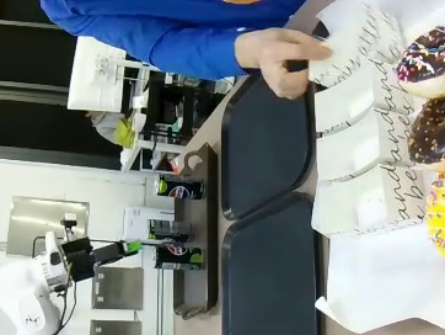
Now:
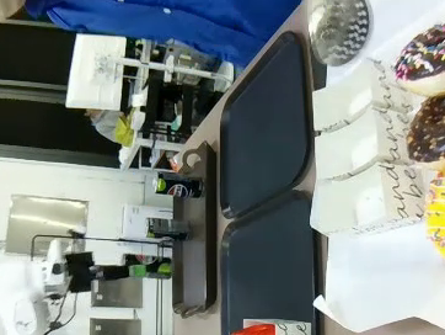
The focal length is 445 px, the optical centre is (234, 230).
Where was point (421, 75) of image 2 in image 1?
[422, 77]
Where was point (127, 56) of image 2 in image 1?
[127, 58]
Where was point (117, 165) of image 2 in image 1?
[118, 167]
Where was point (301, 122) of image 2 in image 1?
[303, 124]
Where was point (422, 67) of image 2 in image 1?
[423, 68]
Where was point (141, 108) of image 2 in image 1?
[142, 110]
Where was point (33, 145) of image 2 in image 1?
[34, 147]
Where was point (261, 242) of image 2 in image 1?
[262, 243]
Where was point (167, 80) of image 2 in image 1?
[168, 82]
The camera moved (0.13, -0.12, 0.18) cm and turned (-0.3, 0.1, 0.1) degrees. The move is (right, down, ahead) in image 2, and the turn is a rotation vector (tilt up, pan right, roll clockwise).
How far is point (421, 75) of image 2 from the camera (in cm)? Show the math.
Same point in image 1: (422, 77)
Lens distortion: too large to triangulate
Depth ≈ 33.0 cm
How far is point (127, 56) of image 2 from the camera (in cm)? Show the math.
Same point in image 1: (127, 58)
Lens distortion: too large to triangulate
Depth ≈ 377.1 cm
